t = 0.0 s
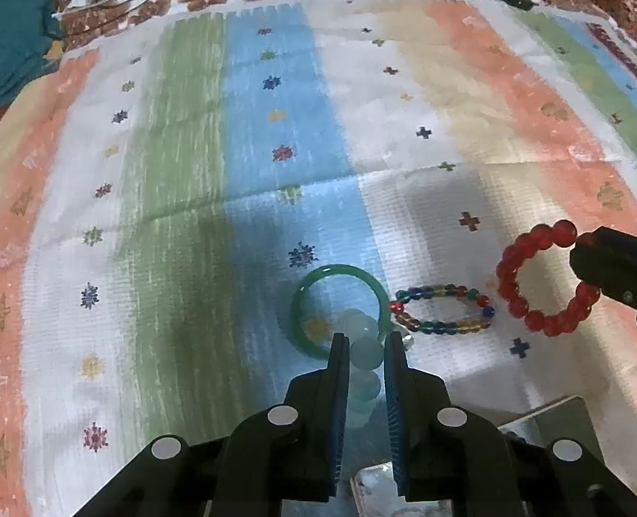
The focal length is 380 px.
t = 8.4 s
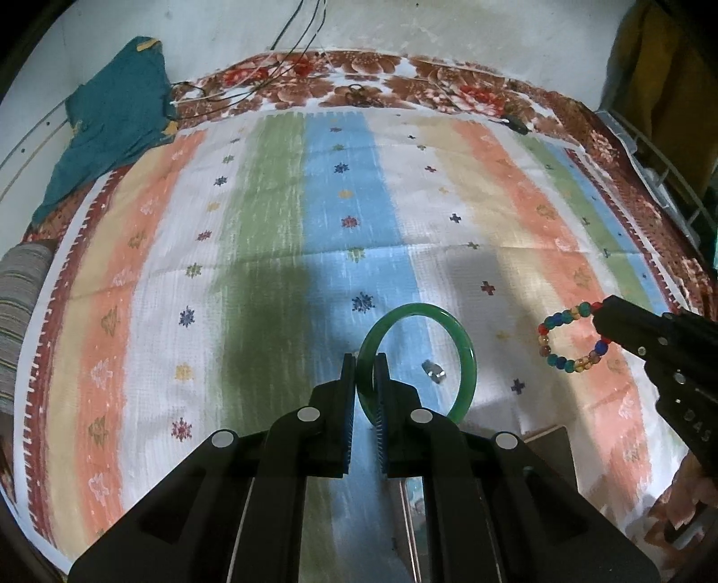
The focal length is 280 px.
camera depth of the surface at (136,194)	0.341 m.
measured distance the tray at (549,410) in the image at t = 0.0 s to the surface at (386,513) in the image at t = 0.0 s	0.123 m.
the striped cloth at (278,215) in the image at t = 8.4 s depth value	0.328 m.
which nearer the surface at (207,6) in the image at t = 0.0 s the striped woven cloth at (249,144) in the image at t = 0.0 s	The striped woven cloth at (249,144) in the image at t = 0.0 s.
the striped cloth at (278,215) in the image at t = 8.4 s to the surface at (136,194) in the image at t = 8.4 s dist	0.309 m.
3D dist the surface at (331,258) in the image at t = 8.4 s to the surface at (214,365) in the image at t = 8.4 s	0.167 m.
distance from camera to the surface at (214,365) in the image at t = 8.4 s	0.227 m.
